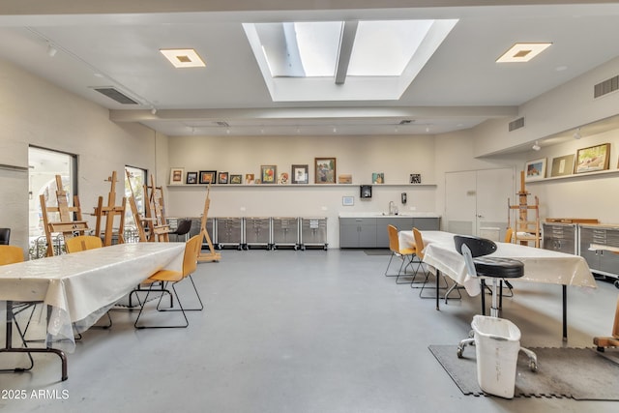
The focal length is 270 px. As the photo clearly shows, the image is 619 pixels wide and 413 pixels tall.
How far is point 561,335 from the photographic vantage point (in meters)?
2.69

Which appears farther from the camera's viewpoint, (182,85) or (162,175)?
(162,175)

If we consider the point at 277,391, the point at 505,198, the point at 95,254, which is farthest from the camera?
the point at 505,198

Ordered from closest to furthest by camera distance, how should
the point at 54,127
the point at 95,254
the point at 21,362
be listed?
1. the point at 21,362
2. the point at 95,254
3. the point at 54,127

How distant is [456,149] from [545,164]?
219 cm

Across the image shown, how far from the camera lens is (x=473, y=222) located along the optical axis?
7.79m

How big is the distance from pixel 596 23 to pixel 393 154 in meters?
5.46

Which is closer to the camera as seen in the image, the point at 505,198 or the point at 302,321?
the point at 302,321

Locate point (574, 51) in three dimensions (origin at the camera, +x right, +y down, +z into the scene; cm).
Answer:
(373, -218, 378)

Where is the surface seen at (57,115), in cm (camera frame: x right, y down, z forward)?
(-451, -163, 480)

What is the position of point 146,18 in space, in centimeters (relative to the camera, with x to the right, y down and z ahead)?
(-169, -195, 279)

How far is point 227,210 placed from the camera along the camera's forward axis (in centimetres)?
862

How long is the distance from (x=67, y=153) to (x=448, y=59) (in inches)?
270

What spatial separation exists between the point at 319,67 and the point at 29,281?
5.19 metres

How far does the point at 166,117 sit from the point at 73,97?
1.60 metres

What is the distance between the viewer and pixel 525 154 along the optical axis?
23.6ft

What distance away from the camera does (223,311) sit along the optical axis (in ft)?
10.9

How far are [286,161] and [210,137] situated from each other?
2.57 meters

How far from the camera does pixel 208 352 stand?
2.39 m

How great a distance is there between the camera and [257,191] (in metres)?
8.60

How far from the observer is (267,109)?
19.8 feet

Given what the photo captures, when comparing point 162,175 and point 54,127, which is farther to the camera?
point 162,175

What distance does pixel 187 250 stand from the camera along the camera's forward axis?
3002 mm
